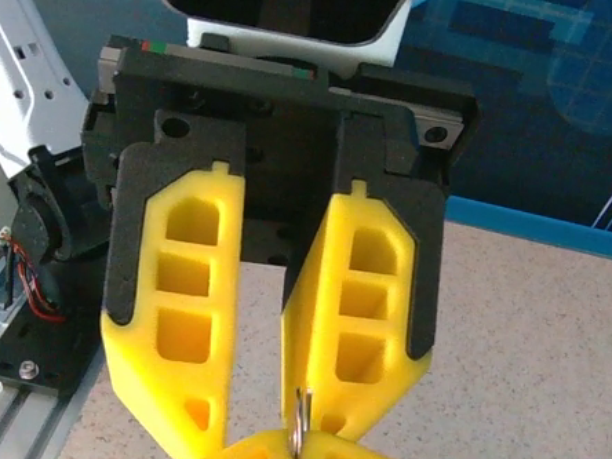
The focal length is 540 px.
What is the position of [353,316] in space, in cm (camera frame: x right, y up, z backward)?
(1.0, -1.9, -11.9)

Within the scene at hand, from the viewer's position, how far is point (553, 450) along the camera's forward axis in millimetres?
437

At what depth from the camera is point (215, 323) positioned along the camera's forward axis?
0.345 feet

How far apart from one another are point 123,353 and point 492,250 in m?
0.595

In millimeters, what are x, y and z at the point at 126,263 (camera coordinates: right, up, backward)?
(-35, -7, -105)

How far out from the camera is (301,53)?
0.477 feet

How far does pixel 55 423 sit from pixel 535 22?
1.971 feet

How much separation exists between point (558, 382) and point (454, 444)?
0.463 ft

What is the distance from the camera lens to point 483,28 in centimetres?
60.6

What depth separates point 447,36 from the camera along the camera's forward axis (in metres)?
0.615

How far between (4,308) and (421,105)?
1.364 feet

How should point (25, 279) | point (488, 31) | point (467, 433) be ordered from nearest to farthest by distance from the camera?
point (25, 279) → point (467, 433) → point (488, 31)

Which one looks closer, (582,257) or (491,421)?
(491,421)

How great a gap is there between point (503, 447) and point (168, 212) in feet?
1.352

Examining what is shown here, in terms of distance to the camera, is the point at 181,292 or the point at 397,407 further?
the point at 397,407

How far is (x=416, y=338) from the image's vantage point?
0.113 meters

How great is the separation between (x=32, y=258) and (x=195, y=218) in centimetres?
32.0

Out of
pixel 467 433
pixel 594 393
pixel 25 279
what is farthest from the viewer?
pixel 594 393

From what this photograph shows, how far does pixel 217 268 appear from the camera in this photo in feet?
0.354

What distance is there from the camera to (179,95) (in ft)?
0.403

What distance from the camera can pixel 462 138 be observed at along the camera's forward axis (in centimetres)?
15.0

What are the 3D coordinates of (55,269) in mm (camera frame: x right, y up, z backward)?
(-187, -30, -394)

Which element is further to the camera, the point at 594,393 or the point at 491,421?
the point at 594,393
